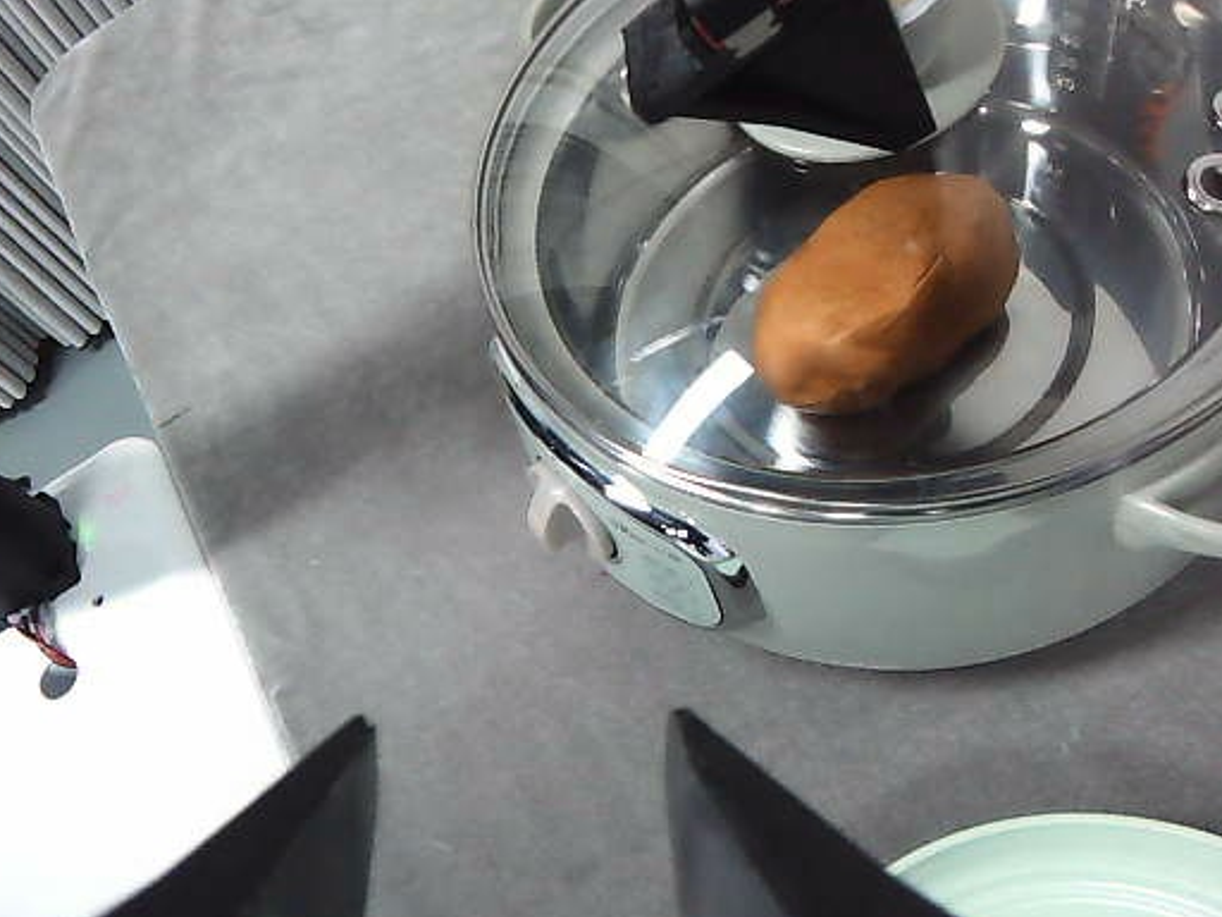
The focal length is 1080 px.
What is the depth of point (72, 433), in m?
1.61
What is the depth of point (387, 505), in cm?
47.3
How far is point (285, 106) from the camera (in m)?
0.62
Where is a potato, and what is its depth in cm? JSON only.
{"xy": [903, 278], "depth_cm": 32.7}
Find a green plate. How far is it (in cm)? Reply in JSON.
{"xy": [1134, 911], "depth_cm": 31.6}
